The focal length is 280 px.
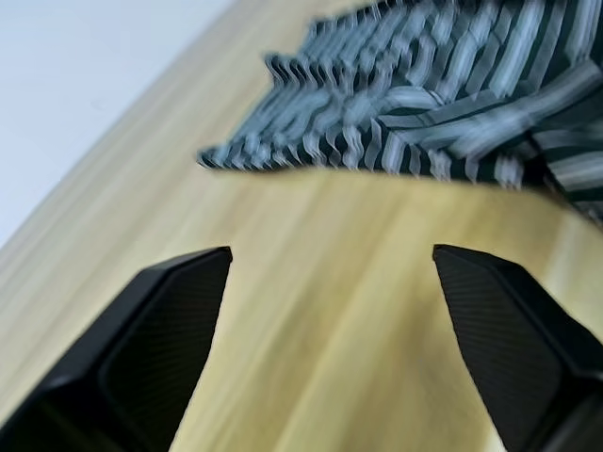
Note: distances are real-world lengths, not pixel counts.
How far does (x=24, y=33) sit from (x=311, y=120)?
609 mm

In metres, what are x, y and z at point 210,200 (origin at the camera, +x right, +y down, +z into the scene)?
(-0.104, -0.044, 0.299)

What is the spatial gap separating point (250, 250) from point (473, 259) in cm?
17.6

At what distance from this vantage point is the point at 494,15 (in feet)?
0.810

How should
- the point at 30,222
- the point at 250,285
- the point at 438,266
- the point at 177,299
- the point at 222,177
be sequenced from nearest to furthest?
the point at 177,299 → the point at 438,266 → the point at 250,285 → the point at 222,177 → the point at 30,222

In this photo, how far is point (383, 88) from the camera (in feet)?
0.849

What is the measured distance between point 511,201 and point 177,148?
0.424m

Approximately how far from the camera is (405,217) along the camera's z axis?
0.595 feet

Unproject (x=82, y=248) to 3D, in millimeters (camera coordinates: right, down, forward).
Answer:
(-300, 8, 376)

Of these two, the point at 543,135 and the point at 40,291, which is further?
the point at 40,291

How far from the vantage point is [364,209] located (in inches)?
7.86

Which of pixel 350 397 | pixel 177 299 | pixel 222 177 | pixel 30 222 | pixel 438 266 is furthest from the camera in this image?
pixel 30 222

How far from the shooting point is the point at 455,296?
0.280 feet

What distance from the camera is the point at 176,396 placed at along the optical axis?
6.6 centimetres

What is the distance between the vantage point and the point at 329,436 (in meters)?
0.131

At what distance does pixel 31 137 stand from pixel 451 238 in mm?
747

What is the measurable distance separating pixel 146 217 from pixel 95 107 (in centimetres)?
44.6

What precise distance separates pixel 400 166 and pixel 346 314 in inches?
4.39

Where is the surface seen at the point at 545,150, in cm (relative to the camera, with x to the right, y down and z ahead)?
(12.3, -4.8, 14.9)

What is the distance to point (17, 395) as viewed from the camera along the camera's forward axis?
0.256 m

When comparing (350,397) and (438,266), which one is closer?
(438,266)

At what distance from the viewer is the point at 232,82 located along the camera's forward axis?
1.537ft

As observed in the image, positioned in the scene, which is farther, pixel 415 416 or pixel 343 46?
pixel 343 46
